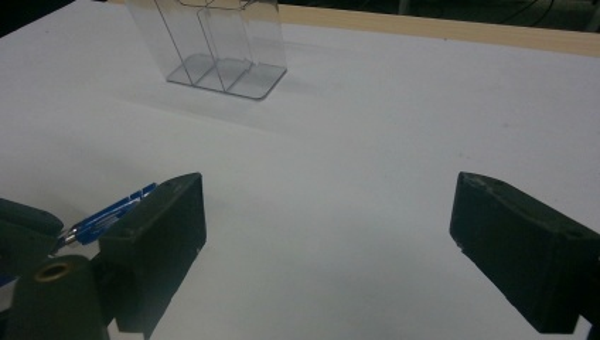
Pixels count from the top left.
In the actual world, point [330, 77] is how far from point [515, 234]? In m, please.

0.262m

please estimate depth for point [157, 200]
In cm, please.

7.8cm

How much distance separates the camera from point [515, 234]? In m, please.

0.071m

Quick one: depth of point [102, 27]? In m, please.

0.448m

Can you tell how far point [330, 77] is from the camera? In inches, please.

12.2in

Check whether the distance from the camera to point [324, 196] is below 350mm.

yep

